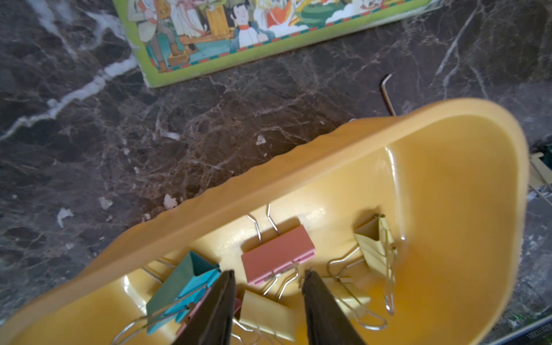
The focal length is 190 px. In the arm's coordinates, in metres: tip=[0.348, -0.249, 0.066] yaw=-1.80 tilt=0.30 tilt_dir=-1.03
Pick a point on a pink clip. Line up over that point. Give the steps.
Pink clip: pixel (278, 254)
Spot straight below the gripper: (255, 228)
Error right in the picture: about 0.014 m
Error up in the picture: about -0.014 m
Picture right, in the arm's axes = (cos(yaw), sin(yaw)) = (cos(-1.80), sin(-1.80)) = (-0.227, -0.974)
Picture up, in the arm's axes = (-sin(yaw), cos(yaw)) = (0.974, -0.227)
Move = error right * picture right + error up * picture up = 0.014 * (-0.227, -0.974) + (-0.014) * (0.974, -0.227) = (-0.017, -0.010) m
Goal = tip + move = (0.348, -0.249) + (-0.017, -0.010) = (0.331, -0.259) m
Length of the move = sqrt((-0.017)^2 + (-0.010)^2) = 0.01972 m
Lined up before moving (within 0.02 m)? 0.01972 < 0.02, so yes
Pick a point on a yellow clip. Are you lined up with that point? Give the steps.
Yellow clip: pixel (266, 310)
Spot straight below the gripper: (255, 228)
Error right in the picture: about 0.005 m
Error up in the picture: about -0.061 m
Picture right, in the arm's axes = (cos(yaw), sin(yaw)) = (cos(-1.80), sin(-1.80)) = (-0.227, -0.974)
Picture up, in the arm's axes = (-sin(yaw), cos(yaw)) = (0.974, -0.227)
Move = error right * picture right + error up * picture up = 0.005 * (-0.227, -0.974) + (-0.061) * (0.974, -0.227) = (-0.061, 0.009) m
Goal = tip + move = (0.348, -0.249) + (-0.061, 0.009) = (0.287, -0.240) m
Length of the move = sqrt((-0.061)^2 + 0.009^2) = 0.062 m
Lined up (within 0.02 m)? 0.062 >= 0.02, so no
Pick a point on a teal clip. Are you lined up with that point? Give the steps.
Teal clip: pixel (182, 284)
Spot straight below the gripper: (255, 228)
Error right in the picture: about -0.050 m
Error up in the picture: about -0.022 m
Picture right, in the arm's axes = (cos(yaw), sin(yaw)) = (cos(-1.80), sin(-1.80)) = (-0.227, -0.974)
Picture up, in the arm's axes = (-sin(yaw), cos(yaw)) = (0.974, -0.227)
Move = error right * picture right + error up * picture up = -0.050 * (-0.227, -0.974) + (-0.022) * (0.974, -0.227) = (-0.010, 0.054) m
Goal = tip + move = (0.348, -0.249) + (-0.010, 0.054) = (0.338, -0.195) m
Length of the move = sqrt((-0.010)^2 + 0.054^2) = 0.055 m
Lined up (within 0.02 m)? 0.055 >= 0.02, so no
